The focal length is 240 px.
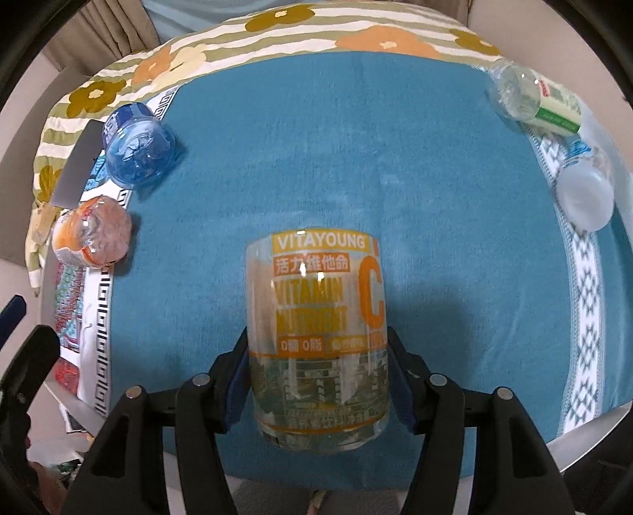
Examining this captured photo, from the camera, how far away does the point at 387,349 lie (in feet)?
0.300

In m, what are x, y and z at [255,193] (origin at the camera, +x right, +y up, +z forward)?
(-0.041, 0.051, 0.154)

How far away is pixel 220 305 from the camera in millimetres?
141

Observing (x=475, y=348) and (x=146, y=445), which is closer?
(x=146, y=445)

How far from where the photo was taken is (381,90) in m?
0.164

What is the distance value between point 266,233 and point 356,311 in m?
0.087

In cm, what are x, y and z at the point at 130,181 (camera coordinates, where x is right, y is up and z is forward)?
(-15.6, 7.3, 14.9)

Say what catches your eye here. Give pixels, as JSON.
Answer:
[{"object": "clear bottle", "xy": [586, 190]}, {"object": "green-labelled bottle", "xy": [534, 101]}]

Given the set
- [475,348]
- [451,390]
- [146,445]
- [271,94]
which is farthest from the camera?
[271,94]

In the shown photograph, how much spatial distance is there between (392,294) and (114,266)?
0.741 feet

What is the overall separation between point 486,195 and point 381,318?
0.407 ft

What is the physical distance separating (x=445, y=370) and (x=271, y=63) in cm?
31.9

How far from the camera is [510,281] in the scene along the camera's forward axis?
121mm

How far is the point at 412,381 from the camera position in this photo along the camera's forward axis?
7.4cm

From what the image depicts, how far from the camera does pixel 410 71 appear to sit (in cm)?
16.8

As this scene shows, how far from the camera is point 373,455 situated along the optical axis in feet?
0.360

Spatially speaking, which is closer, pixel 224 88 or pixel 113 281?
pixel 113 281

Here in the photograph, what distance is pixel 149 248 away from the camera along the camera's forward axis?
0.518ft
